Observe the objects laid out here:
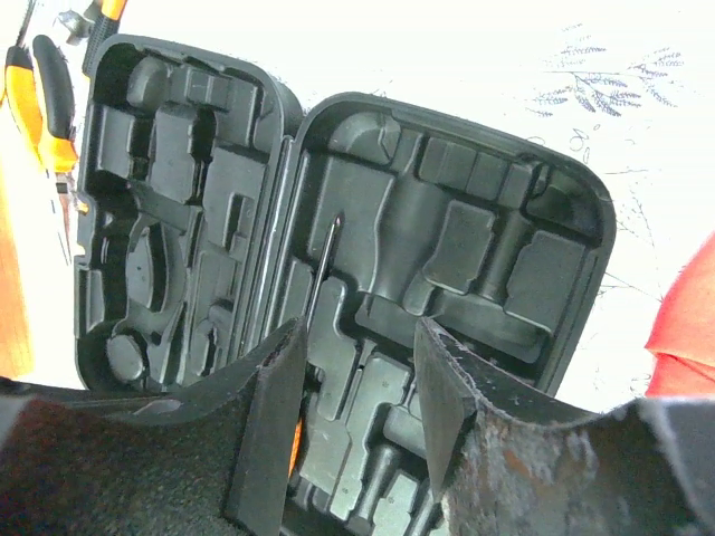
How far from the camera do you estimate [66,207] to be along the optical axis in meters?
0.32

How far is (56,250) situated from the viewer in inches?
14.10

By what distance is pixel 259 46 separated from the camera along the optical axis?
0.24 meters

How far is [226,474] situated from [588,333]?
0.18 metres

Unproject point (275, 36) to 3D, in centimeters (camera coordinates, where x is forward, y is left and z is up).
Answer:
(23.4, 4.6, 12.8)

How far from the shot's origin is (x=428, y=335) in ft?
0.40

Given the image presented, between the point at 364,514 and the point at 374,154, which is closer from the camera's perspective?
the point at 374,154

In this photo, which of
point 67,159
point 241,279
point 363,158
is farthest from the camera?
point 67,159

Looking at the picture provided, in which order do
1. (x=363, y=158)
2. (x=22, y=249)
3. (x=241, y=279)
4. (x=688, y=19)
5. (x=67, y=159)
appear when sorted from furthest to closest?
1. (x=22, y=249)
2. (x=67, y=159)
3. (x=241, y=279)
4. (x=363, y=158)
5. (x=688, y=19)

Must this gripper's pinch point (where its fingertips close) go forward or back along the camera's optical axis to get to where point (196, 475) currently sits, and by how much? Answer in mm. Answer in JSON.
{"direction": "back", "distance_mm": 95}

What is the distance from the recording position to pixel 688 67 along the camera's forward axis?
6.39 inches

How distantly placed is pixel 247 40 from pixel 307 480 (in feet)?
0.85

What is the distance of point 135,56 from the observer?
0.818 ft

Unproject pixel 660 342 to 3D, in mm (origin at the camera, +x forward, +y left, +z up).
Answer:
(176, -122, -28)

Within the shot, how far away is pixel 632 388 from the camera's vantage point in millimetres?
191

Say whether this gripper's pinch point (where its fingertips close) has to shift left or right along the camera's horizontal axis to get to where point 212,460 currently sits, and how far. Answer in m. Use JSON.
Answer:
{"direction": "left", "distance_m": 0.019}

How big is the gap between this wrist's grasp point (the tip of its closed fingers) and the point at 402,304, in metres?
0.07

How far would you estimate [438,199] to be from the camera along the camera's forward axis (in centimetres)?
19.1

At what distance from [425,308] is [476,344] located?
2.9 cm

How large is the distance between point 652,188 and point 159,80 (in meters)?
0.27

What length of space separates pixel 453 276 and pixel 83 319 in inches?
10.22

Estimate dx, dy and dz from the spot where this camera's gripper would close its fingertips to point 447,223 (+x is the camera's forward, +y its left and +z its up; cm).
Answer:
(4.0, -3.8, 4.0)

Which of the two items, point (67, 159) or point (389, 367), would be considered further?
point (67, 159)

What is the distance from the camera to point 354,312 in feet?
0.74

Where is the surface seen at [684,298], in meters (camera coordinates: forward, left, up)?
(0.171, -0.128, -0.010)

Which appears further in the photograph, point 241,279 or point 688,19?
point 241,279

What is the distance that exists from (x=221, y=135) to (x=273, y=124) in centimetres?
3.4
